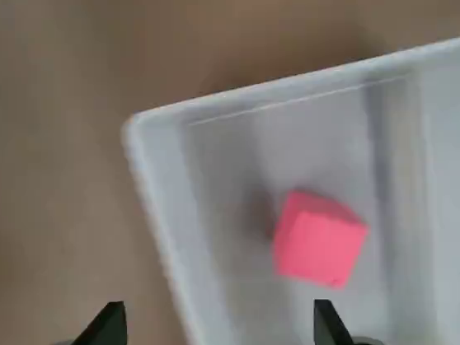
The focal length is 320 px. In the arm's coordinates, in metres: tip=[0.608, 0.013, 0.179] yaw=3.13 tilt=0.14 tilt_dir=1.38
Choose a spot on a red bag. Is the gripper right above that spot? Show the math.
Red bag: at (318, 238)
Spot straight below the gripper: (236, 203)
Error right in the picture ≈ 0.069 m
Error up in the picture ≈ -0.011 m
Picture right, in the arm's axes = (cos(yaw), sin(yaw)) = (cos(3.13), sin(3.13)) = (-1.000, 0.012)
Picture up, in the arm's axes = (-sin(yaw), cos(yaw)) = (-0.012, -1.000)
Move = error right × picture right + error up × picture up = 0.069 × (-1.000, 0.012) + (-0.011) × (-0.012, -1.000) = (-0.069, 0.012) m
Target = tip + move = (0.608, 0.013) + (-0.069, 0.012) = (0.539, 0.025) m
Distance to move = √((-0.069)² + 0.012²) = 0.070 m
Lined up (within 0.02 m)? 0.070 ≥ 0.02, so no
